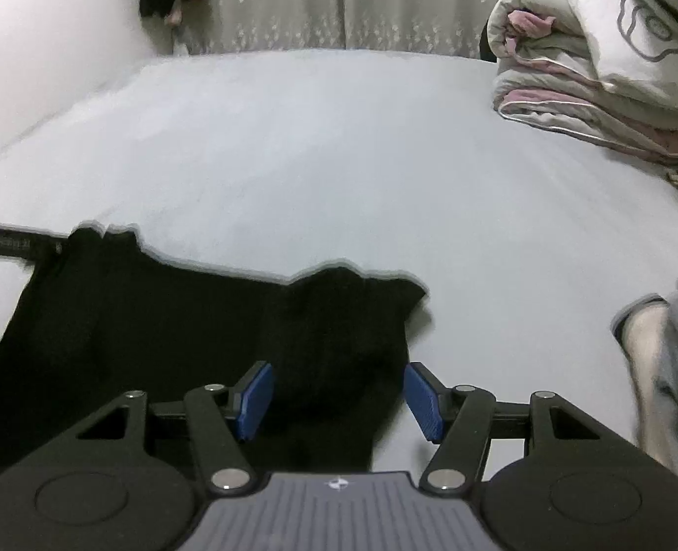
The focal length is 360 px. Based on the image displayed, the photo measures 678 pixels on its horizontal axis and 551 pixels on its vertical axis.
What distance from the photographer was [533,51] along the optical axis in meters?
0.522

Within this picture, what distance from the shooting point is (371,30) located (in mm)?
1818

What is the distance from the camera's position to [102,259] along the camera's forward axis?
0.306 m

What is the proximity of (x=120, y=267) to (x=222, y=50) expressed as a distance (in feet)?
8.093

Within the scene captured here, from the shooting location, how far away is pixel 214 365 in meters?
0.232

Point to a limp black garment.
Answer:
(197,337)

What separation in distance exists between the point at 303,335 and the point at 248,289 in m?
0.072

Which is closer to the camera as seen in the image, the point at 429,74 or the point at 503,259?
the point at 503,259

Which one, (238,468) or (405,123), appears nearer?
(238,468)

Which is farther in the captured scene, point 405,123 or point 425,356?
point 405,123

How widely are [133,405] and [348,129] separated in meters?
0.509

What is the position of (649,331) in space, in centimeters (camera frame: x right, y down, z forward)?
(22.8, 4.0, 19.4)

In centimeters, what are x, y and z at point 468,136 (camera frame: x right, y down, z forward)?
(19.4, -20.9, 49.9)

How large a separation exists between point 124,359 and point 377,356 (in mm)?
185

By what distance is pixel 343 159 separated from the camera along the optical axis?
1.456 feet

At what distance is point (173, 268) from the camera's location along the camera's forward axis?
29.1 cm

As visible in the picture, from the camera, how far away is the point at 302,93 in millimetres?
675

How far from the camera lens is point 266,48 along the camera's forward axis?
6.708ft
